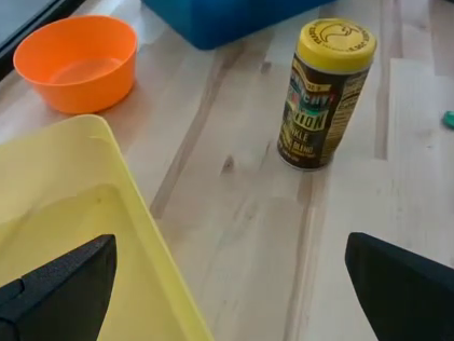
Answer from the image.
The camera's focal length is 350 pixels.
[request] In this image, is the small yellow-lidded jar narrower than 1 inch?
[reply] No.
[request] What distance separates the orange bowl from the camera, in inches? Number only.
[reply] 15.2
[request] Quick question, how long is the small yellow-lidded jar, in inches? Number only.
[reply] 4.5
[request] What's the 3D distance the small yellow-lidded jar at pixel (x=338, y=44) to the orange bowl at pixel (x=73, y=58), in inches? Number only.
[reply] 11.4
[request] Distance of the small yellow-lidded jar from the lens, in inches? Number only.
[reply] 8.4
